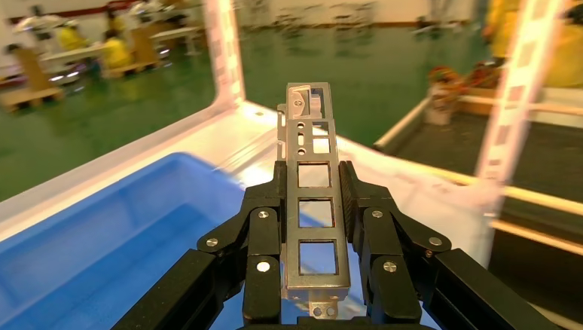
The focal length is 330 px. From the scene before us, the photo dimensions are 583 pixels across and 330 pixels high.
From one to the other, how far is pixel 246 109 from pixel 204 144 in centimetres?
14.7

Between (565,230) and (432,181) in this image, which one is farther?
(565,230)

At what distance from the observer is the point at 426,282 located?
0.343ft

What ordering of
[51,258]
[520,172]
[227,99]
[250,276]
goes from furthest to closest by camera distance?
[520,172] > [227,99] > [51,258] > [250,276]

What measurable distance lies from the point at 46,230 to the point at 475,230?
0.488 m

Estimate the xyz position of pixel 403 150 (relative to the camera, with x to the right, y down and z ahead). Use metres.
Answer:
(0.438, -0.057, 1.278)

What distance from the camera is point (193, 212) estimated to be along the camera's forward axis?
43.3cm

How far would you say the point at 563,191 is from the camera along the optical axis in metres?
0.937

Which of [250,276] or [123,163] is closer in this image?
[250,276]

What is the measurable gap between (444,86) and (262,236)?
1.485 meters

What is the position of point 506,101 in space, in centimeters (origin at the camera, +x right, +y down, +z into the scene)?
(26.2, -7.8, 39.6)

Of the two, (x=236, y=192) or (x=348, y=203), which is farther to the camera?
(x=236, y=192)

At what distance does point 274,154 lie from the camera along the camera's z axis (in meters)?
0.572

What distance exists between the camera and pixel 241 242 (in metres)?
0.112

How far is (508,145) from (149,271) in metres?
0.452

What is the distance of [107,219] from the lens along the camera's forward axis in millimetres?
359

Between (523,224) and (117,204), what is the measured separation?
0.978 metres

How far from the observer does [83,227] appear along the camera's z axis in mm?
338

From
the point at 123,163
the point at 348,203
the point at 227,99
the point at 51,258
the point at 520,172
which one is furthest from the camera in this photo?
the point at 520,172

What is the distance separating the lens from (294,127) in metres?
0.181

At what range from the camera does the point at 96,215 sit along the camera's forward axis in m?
0.345

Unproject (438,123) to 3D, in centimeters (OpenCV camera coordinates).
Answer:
(64.5, -18.4, 143.6)

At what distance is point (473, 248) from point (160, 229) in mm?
390
